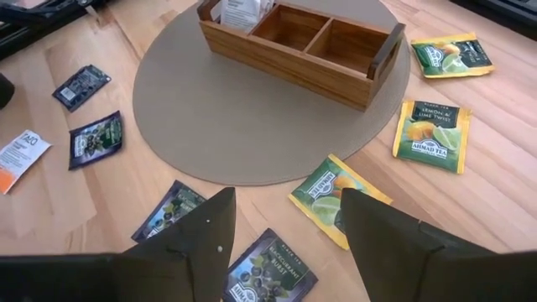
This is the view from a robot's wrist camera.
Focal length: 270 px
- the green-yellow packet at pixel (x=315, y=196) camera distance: 27.1 cm
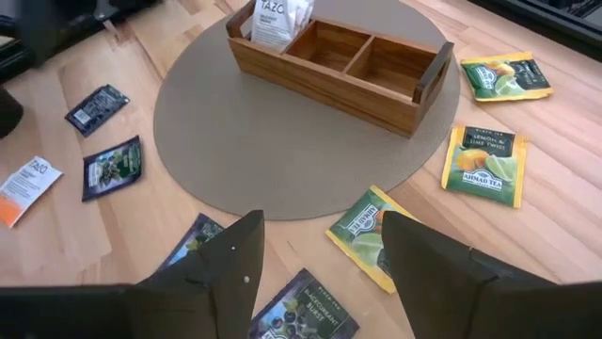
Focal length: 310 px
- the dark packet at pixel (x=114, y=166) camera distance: 36.4 cm
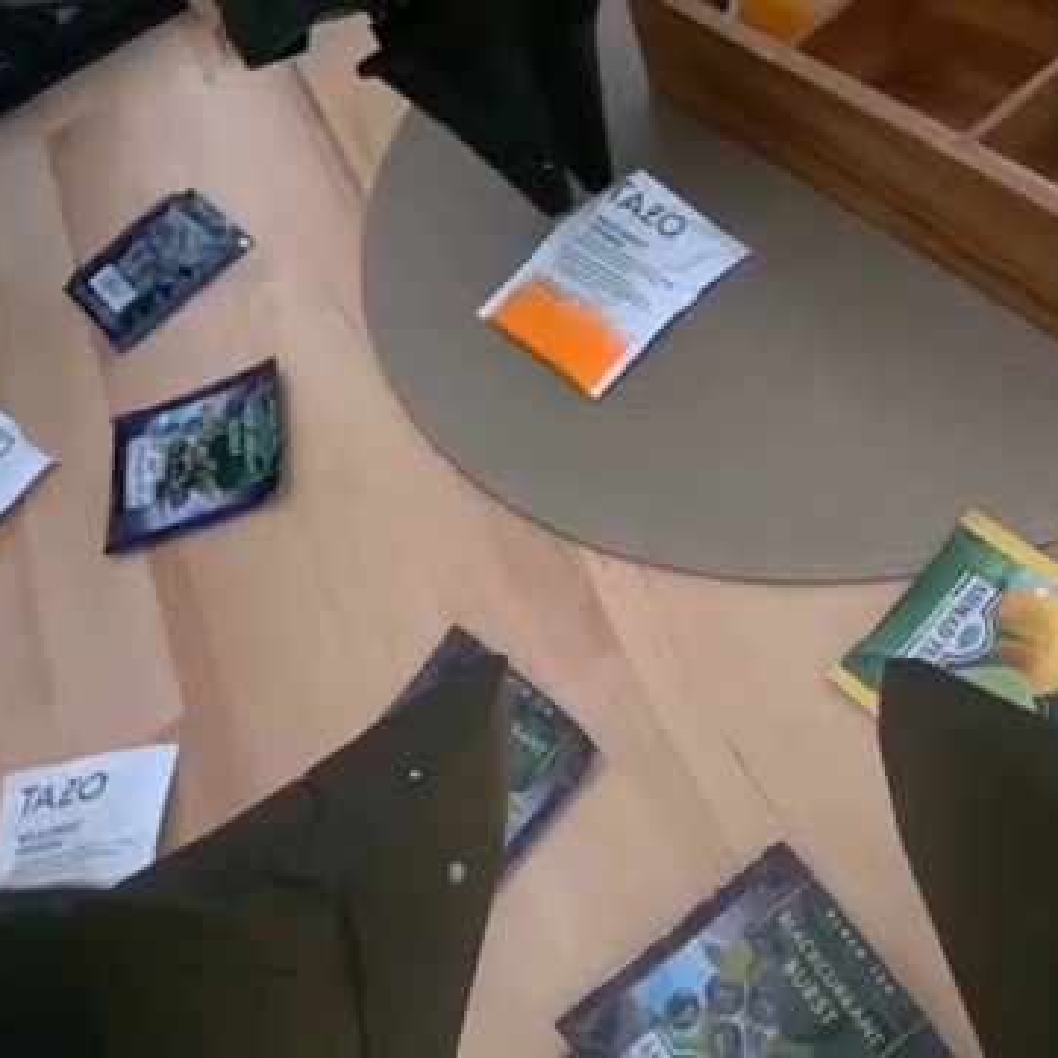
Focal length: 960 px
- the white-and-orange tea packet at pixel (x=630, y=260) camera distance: 35.4 cm
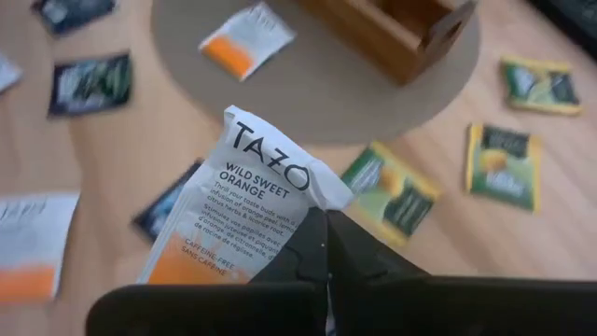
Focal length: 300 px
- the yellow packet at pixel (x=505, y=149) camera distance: 28.1 cm
